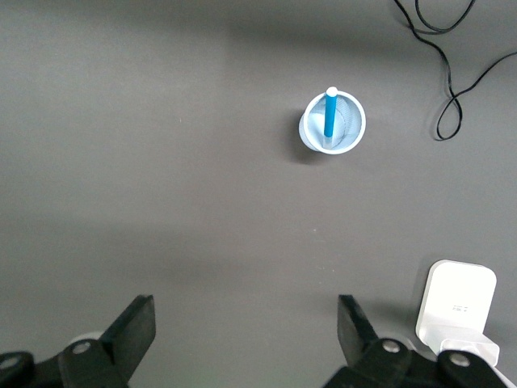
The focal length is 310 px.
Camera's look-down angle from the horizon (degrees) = 82
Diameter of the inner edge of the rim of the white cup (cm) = 8.2
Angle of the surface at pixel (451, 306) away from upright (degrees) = 89
